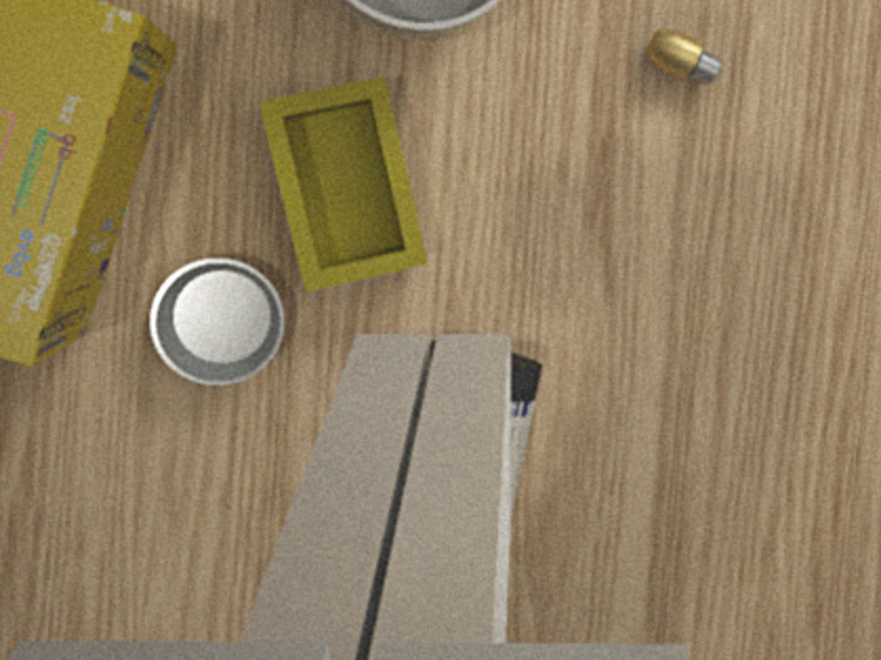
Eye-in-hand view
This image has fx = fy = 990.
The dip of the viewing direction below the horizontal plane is 80°.
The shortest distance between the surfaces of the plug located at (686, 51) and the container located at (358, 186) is 12 cm.
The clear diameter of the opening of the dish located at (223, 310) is 5 cm.
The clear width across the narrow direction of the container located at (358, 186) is 4 cm.
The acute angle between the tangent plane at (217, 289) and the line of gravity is 90°.
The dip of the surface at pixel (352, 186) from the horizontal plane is 0°.
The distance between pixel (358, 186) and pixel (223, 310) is 8 cm.
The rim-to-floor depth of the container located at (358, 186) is 3 cm.
